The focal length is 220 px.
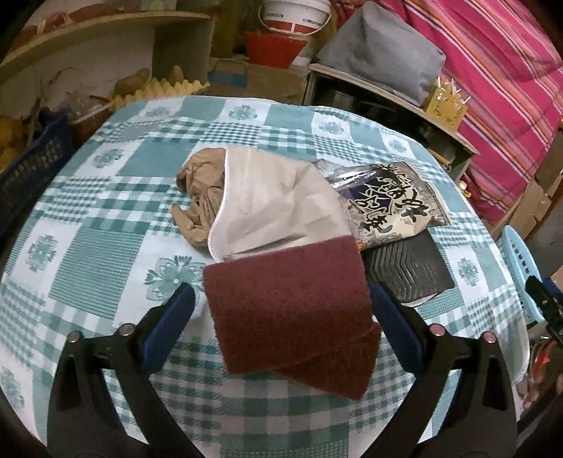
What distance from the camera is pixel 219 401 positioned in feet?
0.299

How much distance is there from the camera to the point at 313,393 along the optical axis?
0.104 m

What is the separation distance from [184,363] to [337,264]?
108 mm

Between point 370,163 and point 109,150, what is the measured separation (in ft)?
1.265

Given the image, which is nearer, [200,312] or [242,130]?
[200,312]

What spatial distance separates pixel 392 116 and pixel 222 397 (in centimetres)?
115.7

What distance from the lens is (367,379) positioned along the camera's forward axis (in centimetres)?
9.9

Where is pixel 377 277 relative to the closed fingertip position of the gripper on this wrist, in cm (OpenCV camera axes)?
(6.6, 0.2, 0.7)

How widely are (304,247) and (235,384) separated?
9.2cm

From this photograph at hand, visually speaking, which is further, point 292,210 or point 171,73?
point 171,73

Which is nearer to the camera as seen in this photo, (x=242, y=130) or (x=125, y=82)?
(x=242, y=130)

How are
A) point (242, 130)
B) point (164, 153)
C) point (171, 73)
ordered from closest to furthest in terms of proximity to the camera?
point (164, 153), point (242, 130), point (171, 73)

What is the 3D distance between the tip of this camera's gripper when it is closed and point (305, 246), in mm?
35

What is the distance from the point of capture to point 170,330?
7.5 centimetres

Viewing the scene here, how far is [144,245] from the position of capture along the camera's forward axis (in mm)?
148

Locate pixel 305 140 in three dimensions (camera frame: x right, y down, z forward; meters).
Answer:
(0.036, -0.124, 0.305)

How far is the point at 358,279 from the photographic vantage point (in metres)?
0.104

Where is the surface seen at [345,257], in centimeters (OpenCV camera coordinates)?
(3.3, 1.7, 10.8)

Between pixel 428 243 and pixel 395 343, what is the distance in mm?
103

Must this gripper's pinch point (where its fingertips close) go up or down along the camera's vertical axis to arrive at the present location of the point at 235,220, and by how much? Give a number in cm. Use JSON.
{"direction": "up", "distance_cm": 3.7}

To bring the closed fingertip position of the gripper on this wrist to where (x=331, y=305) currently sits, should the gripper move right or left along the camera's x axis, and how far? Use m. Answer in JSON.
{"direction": "right", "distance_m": 0.025}

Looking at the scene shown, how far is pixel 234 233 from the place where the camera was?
11.8 centimetres

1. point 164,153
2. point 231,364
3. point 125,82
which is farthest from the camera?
point 125,82

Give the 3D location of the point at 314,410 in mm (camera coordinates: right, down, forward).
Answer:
(20, 114, 96)

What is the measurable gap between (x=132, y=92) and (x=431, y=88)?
1075mm

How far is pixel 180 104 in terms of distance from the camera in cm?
32.2

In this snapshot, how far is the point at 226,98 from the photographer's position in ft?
1.136
